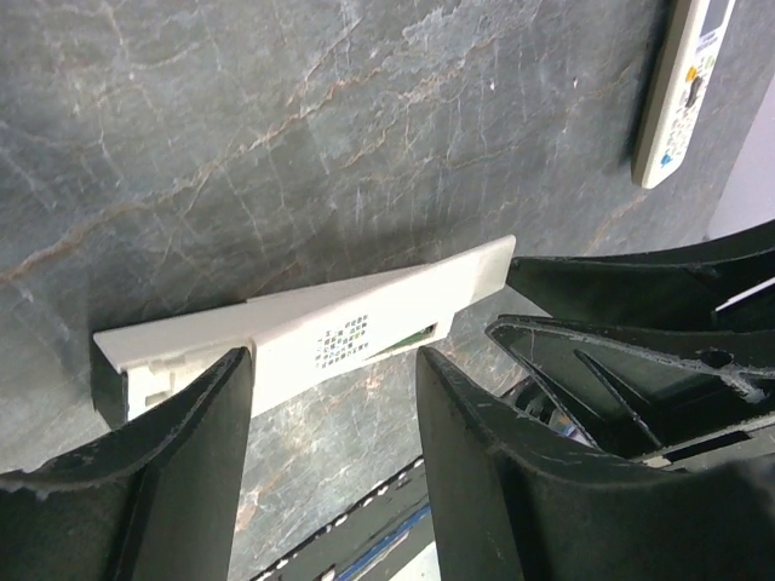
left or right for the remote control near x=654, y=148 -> It's right for the remote control.
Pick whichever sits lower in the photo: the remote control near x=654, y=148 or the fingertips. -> In the photo, the fingertips appear lower than the remote control near x=654, y=148.
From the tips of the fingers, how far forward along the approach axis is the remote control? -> It's 191 millimetres.
